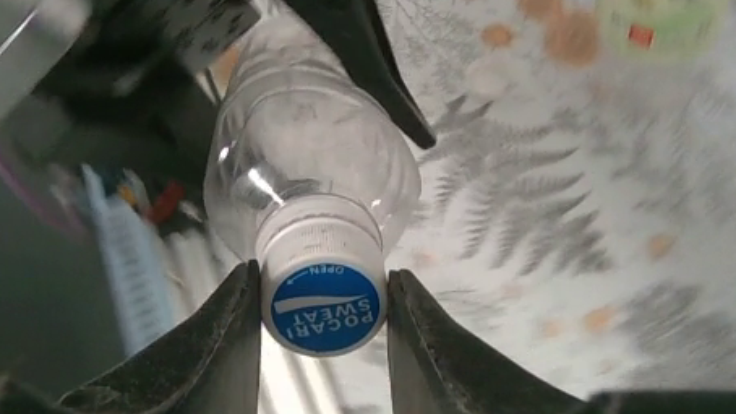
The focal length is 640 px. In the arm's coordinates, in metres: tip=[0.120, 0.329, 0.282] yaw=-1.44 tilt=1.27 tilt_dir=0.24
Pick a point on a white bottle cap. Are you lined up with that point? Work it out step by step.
White bottle cap: at (320, 244)
Spot straight below the gripper: (328, 279)
Gap right in the picture ≈ 0.003 m
Gap up in the picture ≈ 0.005 m
Picture right, in the arm's axes = (cos(yaw), sin(yaw)) = (cos(-1.44), sin(-1.44)) = (0.130, -0.991)
Picture up, in the arm's axes = (-sin(yaw), cos(yaw)) = (0.991, 0.130)
Move = gap right × picture right + gap up × picture up = 0.003 × (0.130, -0.991) + 0.005 × (0.991, 0.130) = (0.005, -0.002) m
Goal = tip + move = (0.120, 0.329) + (0.005, -0.002) = (0.125, 0.327) m
Length of the move = √(0.005² + (-0.002)²) = 0.005 m
Lined up (within 0.02 m)? 0.005 < 0.02, so yes
